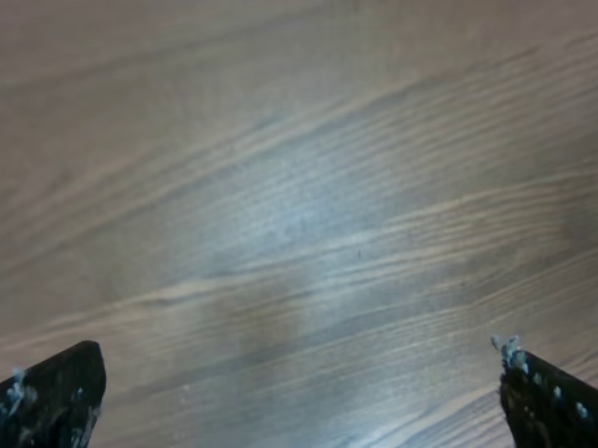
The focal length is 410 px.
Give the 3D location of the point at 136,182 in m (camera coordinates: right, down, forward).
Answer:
(-0.141, -0.036, 0.355)

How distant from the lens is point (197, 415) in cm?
33.3

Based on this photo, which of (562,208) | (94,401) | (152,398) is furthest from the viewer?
(562,208)

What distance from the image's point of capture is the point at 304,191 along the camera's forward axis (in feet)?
1.177

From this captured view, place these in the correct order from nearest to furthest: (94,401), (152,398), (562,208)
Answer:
(94,401) < (152,398) < (562,208)

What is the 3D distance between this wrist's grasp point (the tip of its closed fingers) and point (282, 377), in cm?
26.2

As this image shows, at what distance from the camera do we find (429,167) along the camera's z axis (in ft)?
1.196

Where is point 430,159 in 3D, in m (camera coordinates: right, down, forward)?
(0.120, -0.059, 0.366)

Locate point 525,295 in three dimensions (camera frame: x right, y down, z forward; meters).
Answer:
(0.202, 0.064, 0.353)

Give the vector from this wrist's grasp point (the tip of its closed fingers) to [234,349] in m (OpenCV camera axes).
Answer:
(-0.056, 0.071, 0.245)

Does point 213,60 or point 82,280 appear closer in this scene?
point 82,280

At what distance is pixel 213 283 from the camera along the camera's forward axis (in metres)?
0.347

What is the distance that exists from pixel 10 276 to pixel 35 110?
0.479 ft

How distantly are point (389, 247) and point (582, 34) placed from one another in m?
0.289

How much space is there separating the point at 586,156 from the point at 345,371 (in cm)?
30.0

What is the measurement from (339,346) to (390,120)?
20.7 cm

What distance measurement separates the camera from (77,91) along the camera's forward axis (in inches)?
14.33

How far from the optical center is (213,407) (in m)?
0.334

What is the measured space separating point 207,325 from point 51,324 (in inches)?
5.03

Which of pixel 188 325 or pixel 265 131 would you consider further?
pixel 265 131

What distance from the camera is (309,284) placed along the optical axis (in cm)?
34.9

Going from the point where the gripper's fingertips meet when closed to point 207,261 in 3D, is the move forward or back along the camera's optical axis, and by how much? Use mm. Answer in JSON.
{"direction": "forward", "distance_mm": 254}

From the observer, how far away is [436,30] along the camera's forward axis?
15.01 inches

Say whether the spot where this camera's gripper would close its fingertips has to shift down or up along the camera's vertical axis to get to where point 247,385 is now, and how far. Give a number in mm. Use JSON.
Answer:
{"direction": "down", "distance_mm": 100}

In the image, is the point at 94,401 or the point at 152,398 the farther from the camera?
the point at 152,398

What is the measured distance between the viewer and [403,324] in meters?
0.347

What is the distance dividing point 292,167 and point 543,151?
236 millimetres
